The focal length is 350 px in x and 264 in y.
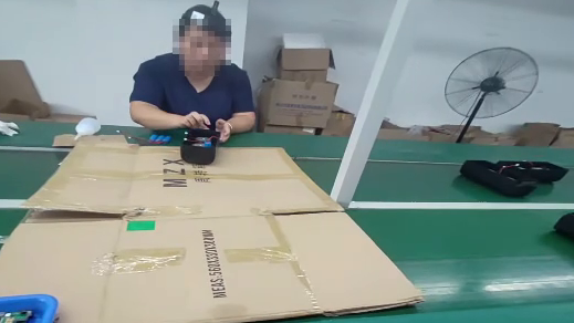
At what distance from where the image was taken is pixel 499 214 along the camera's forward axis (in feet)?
3.16

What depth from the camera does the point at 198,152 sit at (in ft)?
3.25

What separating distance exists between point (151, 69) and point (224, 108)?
12.51 inches

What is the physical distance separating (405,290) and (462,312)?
10.4 centimetres

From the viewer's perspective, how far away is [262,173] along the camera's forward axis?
996 millimetres

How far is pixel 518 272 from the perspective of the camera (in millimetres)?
677

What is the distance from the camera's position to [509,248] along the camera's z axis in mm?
784

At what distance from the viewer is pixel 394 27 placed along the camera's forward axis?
0.68 m

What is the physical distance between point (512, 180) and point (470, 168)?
0.499 ft

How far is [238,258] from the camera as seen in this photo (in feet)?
1.84

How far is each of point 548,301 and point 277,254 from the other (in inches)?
20.12

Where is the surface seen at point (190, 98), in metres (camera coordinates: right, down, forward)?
(-0.388, -0.314, 1.495)

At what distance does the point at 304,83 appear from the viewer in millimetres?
3224

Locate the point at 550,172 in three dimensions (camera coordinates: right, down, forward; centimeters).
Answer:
(93.0, 6.2, 129.6)

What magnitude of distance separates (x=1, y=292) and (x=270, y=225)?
45.2cm

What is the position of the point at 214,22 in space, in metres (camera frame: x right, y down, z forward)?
(-0.248, -0.592, 1.351)

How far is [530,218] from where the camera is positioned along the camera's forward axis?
0.98 meters
